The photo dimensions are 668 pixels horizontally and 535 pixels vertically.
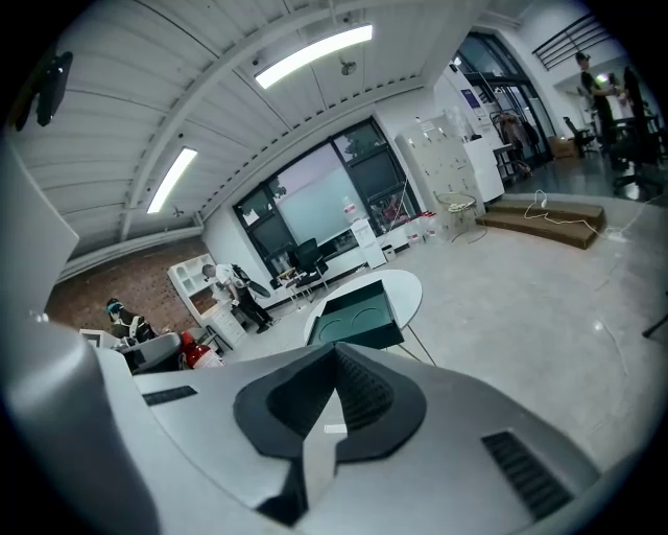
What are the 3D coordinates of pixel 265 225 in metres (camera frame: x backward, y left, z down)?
(-3.332, 1.600, -0.903)

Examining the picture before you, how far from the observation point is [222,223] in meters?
3.11

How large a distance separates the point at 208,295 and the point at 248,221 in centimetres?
187.5

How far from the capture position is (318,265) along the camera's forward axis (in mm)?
2527

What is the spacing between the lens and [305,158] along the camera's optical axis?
9.338 ft

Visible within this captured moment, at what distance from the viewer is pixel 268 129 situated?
199.7 centimetres

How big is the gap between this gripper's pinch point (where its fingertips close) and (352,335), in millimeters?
281

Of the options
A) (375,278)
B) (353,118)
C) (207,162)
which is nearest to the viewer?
(375,278)

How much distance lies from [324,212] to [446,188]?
7.337ft

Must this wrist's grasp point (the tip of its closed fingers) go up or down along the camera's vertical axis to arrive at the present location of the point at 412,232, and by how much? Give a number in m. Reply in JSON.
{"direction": "up", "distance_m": 0.612}

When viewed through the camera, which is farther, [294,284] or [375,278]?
[294,284]

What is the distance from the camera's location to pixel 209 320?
2339mm

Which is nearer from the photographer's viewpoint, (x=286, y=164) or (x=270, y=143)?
(x=270, y=143)

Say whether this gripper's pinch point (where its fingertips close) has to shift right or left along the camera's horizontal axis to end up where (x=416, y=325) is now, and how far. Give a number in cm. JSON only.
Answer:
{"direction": "right", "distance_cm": 66.1}

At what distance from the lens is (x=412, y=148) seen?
75.25 inches

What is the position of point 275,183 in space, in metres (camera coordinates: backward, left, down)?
(-3.058, 1.326, -1.761)

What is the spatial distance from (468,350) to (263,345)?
7.958 feet

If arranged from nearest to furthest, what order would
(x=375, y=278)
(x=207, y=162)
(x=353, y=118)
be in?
(x=375, y=278)
(x=207, y=162)
(x=353, y=118)

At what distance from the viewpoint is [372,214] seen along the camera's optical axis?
9.766 feet

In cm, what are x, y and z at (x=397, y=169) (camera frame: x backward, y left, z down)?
(-267.3, -116.4, -184.0)

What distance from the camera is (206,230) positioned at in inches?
126.65

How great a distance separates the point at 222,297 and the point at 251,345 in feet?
3.81

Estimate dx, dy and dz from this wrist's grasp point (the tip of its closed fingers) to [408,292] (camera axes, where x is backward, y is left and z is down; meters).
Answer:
(-0.412, -0.257, 0.040)

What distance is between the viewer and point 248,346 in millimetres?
2281

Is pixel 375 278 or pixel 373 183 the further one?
pixel 373 183

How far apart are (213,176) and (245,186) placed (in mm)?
712

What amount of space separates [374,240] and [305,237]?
150.3 cm
